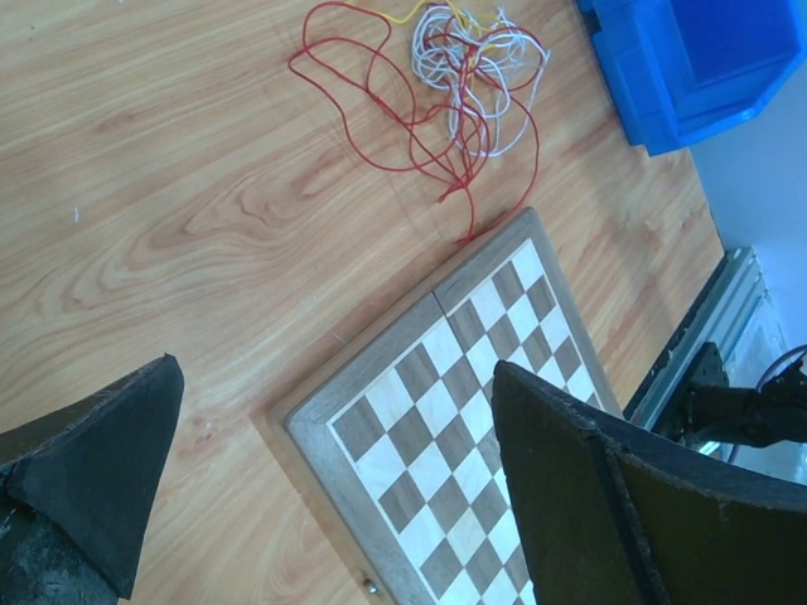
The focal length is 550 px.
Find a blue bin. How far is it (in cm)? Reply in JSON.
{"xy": [697, 57], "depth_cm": 68.0}
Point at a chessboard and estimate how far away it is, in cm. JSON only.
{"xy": [386, 425], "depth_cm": 35.5}
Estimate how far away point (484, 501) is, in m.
0.400
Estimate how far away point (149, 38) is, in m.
0.309
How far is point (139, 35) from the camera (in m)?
0.305
